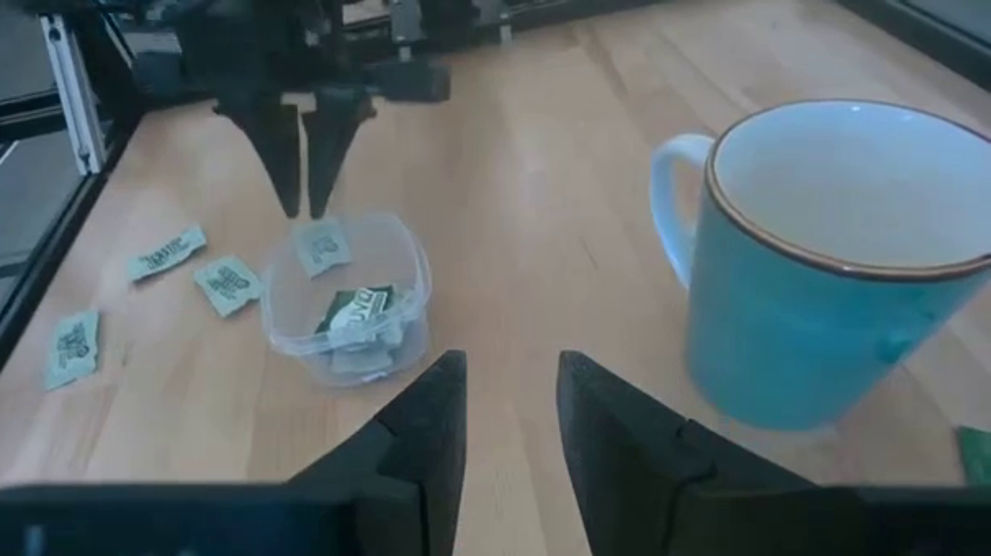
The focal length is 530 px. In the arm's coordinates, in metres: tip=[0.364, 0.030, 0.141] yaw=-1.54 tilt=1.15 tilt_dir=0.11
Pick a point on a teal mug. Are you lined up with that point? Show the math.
Teal mug: at (833, 255)
Where the gripper would land if lowered vertically: below the image
Error right in the image ~ 0.096 m
Error up in the image ~ 0.055 m
Image right, in the arm's axes = (cos(yaw), sin(yaw)) = (cos(-1.54), sin(-1.54)) = (0.031, -1.000)
Image up, in the arm's axes = (-sin(yaw), cos(yaw)) = (1.000, 0.031)
Move = error right * image right + error up * image up = 0.096 * (0.031, -1.000) + 0.055 * (1.000, 0.031) = (0.058, -0.094) m
Goal = tip + move = (0.364, 0.030) + (0.058, -0.094) = (0.422, -0.064) m
Length of the move = sqrt(0.058**2 + (-0.094)**2) = 0.110 m
Lined up (within 0.02 m)? 0.110 >= 0.02, so no
